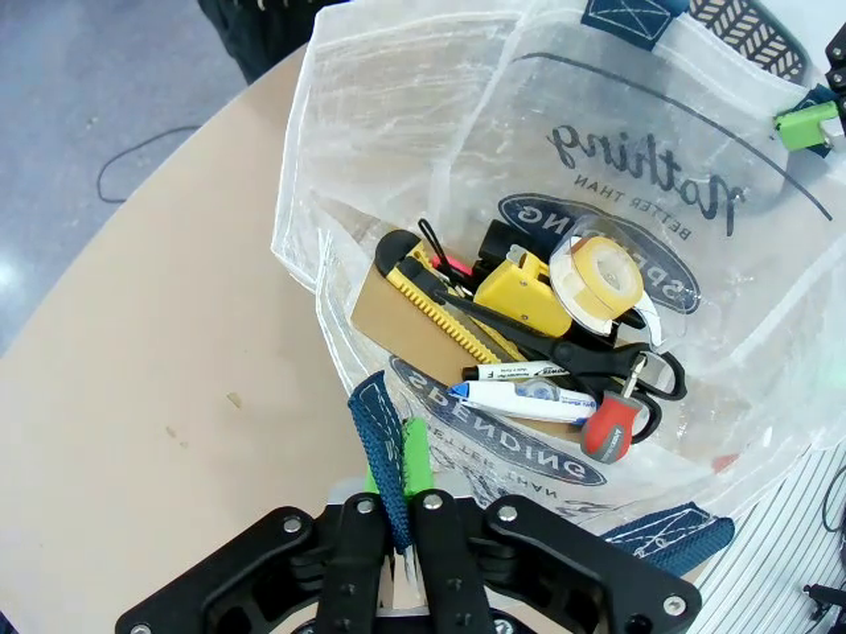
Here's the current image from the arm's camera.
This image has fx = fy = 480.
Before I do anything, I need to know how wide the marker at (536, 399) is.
0.016 m.
